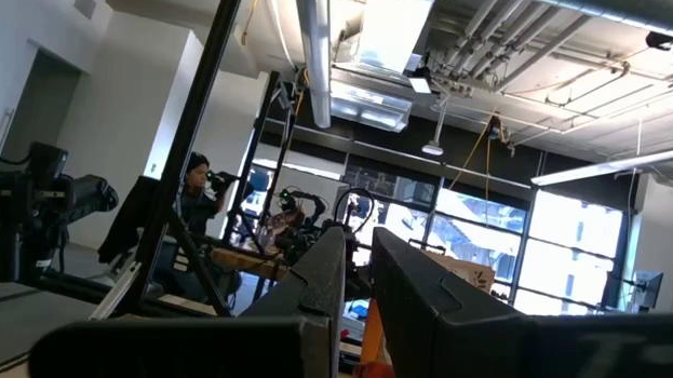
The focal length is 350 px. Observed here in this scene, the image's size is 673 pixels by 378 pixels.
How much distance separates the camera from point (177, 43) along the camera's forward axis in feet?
11.916

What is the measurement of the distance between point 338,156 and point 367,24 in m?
2.033

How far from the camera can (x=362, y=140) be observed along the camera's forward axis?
4.506 metres

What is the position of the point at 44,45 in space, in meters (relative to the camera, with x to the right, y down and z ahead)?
(-2.602, -1.277, 3.062)

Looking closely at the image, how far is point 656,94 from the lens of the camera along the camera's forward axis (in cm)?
287.4

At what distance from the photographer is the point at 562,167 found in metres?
4.337

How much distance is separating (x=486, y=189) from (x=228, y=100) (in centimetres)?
327.2

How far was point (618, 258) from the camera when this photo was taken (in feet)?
12.967

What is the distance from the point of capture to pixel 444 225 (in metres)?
4.382

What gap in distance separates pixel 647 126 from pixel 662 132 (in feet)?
0.514

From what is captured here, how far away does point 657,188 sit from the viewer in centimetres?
376.7

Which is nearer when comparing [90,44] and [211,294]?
[211,294]

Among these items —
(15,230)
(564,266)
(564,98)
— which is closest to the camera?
(15,230)

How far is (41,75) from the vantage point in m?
3.253

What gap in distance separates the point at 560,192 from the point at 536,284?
3.753 ft

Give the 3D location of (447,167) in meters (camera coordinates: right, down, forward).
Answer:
(1.402, -0.266, 4.437)

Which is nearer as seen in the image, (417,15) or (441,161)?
(417,15)
